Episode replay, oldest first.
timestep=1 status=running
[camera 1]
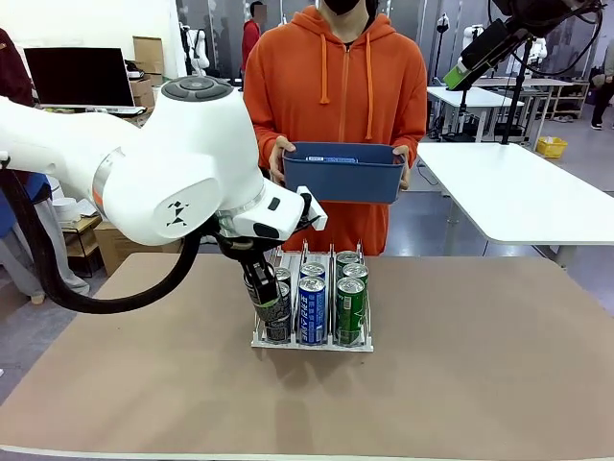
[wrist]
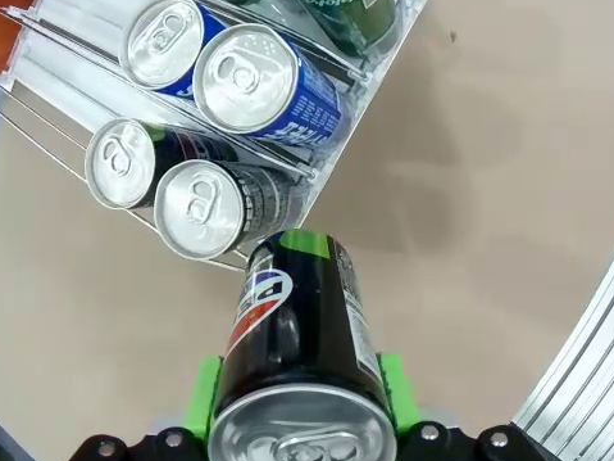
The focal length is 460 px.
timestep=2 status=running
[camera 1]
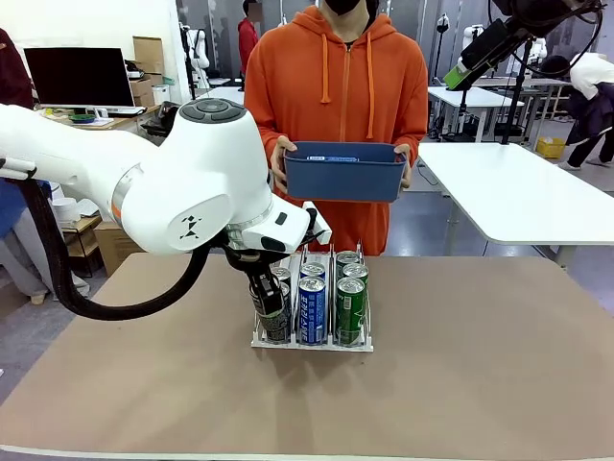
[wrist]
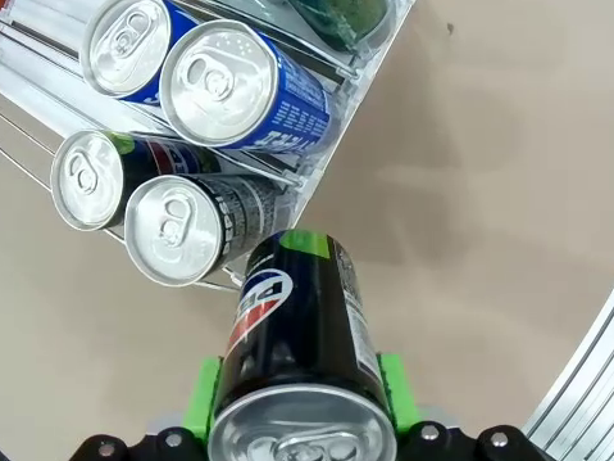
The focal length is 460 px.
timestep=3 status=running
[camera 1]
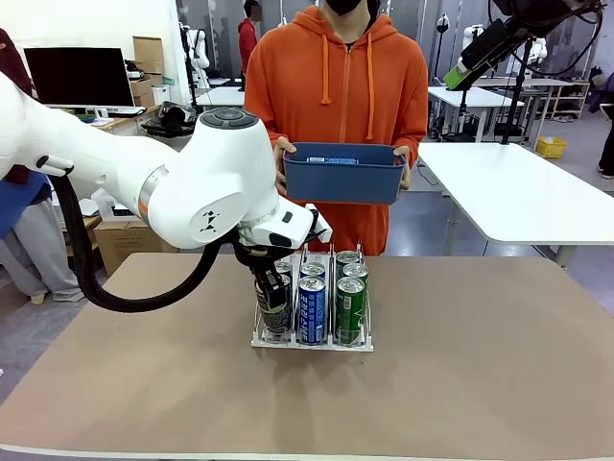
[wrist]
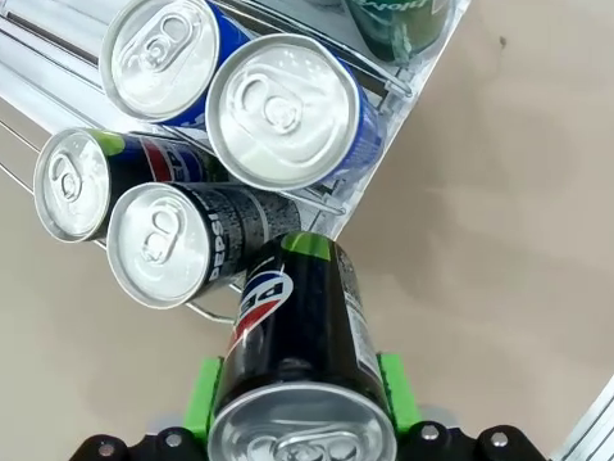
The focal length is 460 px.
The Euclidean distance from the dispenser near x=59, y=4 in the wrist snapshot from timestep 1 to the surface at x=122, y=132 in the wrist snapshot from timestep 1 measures 0.272 m.
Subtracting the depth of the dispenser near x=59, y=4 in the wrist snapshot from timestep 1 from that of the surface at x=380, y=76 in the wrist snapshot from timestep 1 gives -0.066 m.
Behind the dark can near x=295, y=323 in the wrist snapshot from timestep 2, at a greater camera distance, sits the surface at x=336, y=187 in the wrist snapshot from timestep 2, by 0.188 m.
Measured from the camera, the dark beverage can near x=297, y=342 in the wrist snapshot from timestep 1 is 0.118 m away.
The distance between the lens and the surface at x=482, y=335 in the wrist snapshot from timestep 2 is 0.303 m.
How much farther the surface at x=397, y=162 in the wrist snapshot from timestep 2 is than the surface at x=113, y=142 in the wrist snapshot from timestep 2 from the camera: 0.091 m.
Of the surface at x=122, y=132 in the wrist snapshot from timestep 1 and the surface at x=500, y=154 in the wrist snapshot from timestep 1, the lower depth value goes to the surface at x=122, y=132 in the wrist snapshot from timestep 1.
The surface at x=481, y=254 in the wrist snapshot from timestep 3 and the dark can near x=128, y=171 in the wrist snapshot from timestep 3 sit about 0.212 m from each other.
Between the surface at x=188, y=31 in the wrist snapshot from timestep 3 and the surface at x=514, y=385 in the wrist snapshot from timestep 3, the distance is 0.290 m.
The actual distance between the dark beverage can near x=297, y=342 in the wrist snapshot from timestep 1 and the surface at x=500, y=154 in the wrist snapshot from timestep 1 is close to 0.251 m.
